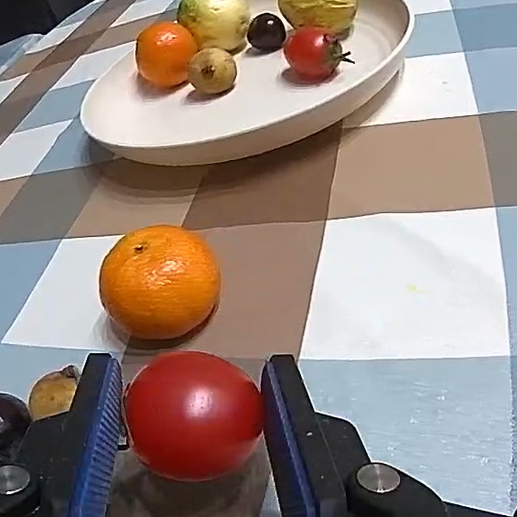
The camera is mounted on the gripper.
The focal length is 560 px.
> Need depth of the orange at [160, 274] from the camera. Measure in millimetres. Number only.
183
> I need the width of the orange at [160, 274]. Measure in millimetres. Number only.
41
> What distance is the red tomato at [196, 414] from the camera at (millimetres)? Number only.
117
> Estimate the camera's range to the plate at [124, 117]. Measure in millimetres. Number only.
338
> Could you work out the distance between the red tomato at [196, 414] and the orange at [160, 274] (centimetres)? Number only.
7.1
